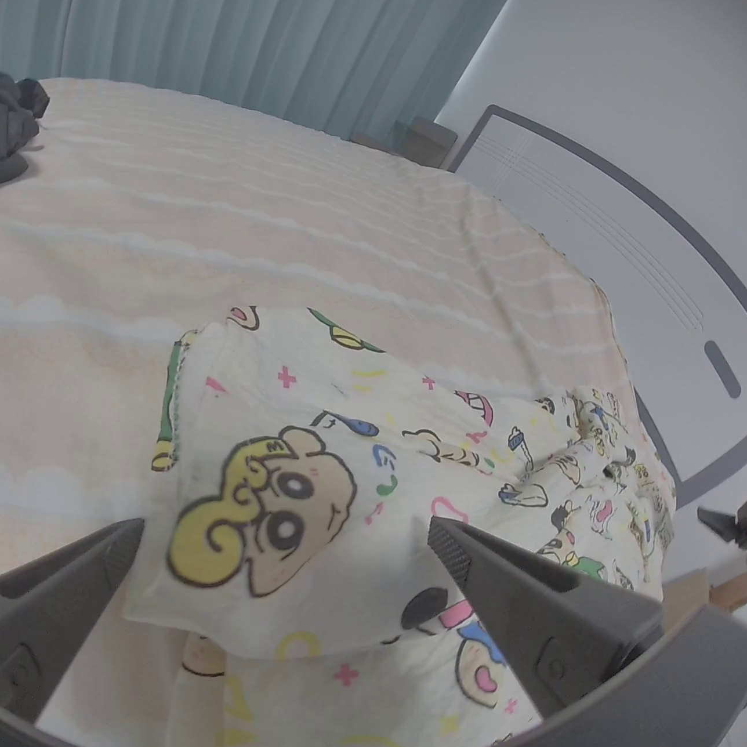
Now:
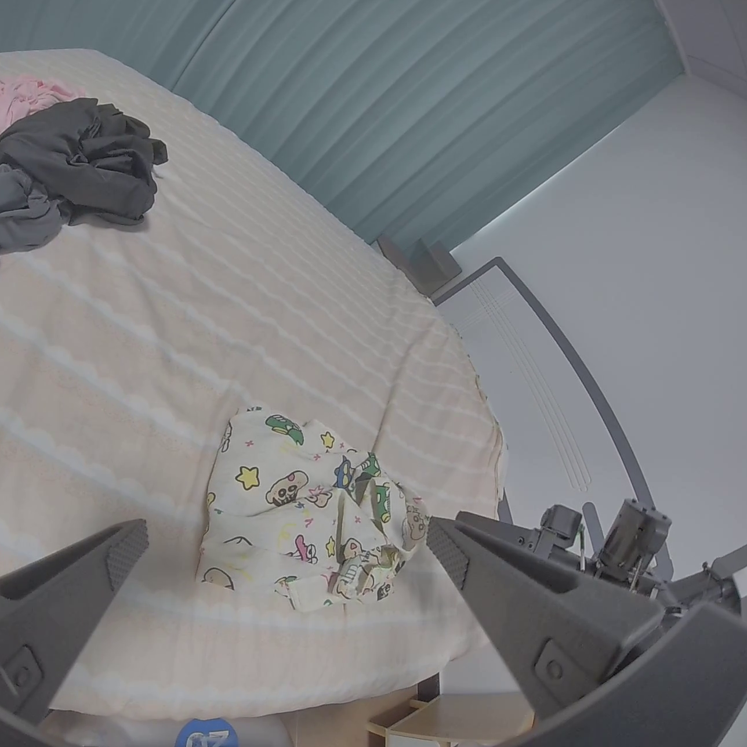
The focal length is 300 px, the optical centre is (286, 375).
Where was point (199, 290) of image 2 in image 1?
[146, 209]
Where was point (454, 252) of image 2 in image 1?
[440, 120]
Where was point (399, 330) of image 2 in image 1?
[438, 208]
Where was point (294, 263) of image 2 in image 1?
[280, 159]
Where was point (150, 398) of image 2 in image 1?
[86, 467]
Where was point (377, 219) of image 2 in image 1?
[342, 115]
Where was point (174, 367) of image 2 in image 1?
[128, 356]
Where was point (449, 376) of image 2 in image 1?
[522, 240]
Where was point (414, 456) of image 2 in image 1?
[549, 352]
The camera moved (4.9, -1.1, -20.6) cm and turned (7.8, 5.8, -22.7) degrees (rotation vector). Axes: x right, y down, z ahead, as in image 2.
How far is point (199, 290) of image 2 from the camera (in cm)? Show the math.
Same point in image 1: (146, 209)
Lens distortion: too large to triangulate
Depth by eye ≈ 40.8 cm
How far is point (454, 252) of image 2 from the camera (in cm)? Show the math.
Same point in image 1: (440, 120)
Lens distortion: too large to triangulate
Depth by eye ≈ 153.4 cm
